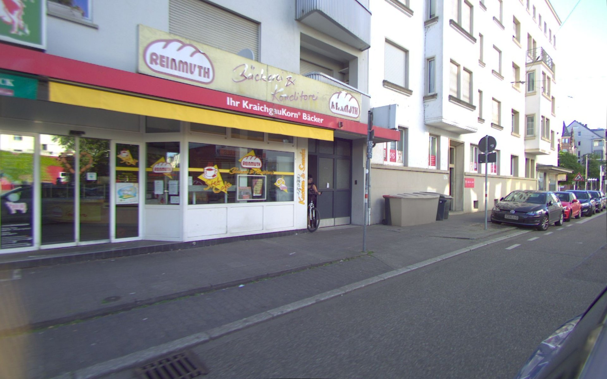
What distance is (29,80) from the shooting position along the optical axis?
440 cm

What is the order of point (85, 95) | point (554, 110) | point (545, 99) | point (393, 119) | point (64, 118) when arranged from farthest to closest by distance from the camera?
point (554, 110), point (545, 99), point (393, 119), point (64, 118), point (85, 95)

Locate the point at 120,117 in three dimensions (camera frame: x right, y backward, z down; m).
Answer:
(-3.90, -6.85, -1.44)

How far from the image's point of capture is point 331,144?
1072 cm

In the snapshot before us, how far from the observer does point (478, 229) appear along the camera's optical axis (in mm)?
10128

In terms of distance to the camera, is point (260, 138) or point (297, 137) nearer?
point (260, 138)

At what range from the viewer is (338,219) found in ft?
36.1

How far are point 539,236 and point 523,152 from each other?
56.2ft

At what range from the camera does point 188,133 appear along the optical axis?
23.0ft

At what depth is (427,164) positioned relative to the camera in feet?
46.0

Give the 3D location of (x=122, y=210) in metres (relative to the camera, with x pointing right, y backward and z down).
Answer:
(-5.33, -9.45, 0.71)

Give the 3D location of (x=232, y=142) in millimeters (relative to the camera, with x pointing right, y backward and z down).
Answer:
(-1645, -7708, -1019)

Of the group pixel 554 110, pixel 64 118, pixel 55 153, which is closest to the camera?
pixel 64 118

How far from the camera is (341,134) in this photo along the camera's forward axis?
1081 centimetres

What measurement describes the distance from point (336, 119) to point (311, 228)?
10.6 feet

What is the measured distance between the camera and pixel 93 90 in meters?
4.91

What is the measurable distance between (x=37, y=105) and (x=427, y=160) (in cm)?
1339

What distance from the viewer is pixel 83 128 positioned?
641 cm

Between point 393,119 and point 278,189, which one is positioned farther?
point 393,119

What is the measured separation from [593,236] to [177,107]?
39.6 feet

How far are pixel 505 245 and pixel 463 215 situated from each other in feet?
21.5

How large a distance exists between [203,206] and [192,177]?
1262 mm

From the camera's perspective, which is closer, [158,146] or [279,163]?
[279,163]
